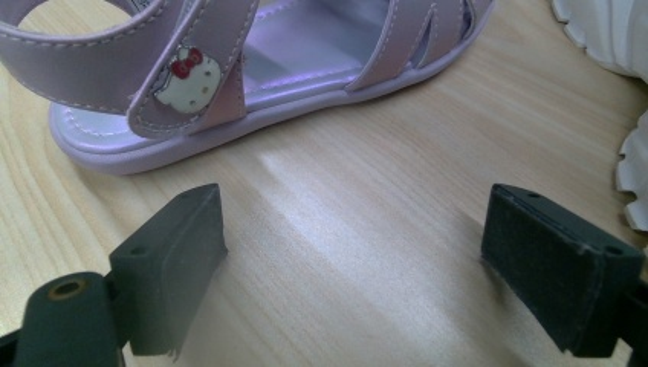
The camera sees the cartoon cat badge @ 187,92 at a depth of 7.9 centimetres.
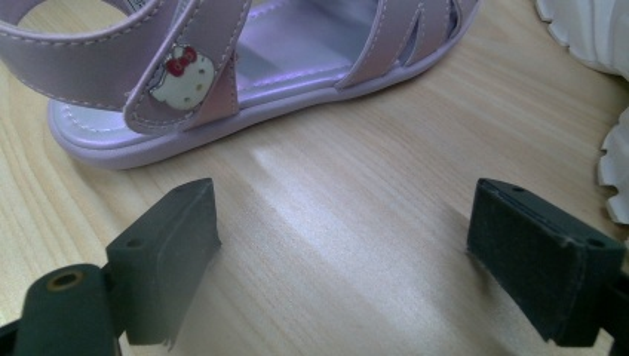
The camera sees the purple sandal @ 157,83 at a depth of 7.6 centimetres.
